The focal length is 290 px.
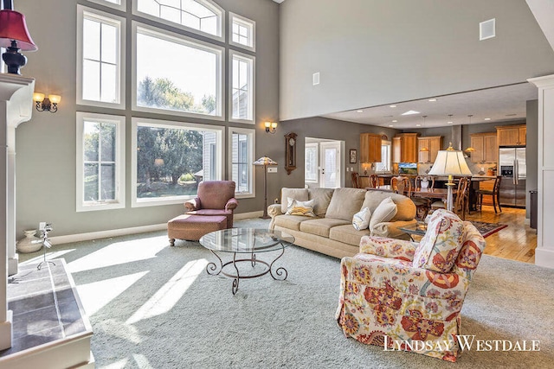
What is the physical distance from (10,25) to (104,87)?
138 inches

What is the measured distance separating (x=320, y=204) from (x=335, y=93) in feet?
8.87

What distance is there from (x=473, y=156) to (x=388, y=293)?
30.6 feet

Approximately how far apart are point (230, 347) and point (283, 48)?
7049 mm

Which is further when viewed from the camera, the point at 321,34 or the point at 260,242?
the point at 321,34

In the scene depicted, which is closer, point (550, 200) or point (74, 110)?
point (550, 200)

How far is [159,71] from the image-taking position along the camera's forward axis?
5758 millimetres

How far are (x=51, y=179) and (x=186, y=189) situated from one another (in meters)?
2.32

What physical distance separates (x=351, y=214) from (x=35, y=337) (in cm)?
353

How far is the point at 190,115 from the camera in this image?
6.09m

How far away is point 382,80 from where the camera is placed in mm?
5363

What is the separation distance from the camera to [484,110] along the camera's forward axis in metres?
6.81

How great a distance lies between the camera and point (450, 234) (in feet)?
6.19

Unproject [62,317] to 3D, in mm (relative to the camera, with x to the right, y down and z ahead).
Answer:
(-1485, 924, 2035)

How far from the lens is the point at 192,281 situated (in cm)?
318

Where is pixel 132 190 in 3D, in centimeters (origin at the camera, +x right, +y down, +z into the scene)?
(-264, 11, 538)

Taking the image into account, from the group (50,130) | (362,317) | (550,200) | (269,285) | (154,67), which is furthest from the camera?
(154,67)

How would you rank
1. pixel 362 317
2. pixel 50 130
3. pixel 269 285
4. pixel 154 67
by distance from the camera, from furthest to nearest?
pixel 154 67 > pixel 50 130 > pixel 269 285 > pixel 362 317

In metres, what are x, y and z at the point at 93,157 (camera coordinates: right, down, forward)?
(-3.14, -0.46, 5.02)

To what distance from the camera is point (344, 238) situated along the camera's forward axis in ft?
12.0

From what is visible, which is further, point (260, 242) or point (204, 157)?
point (204, 157)

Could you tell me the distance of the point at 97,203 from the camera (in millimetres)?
5078

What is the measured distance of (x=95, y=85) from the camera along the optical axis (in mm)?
5016
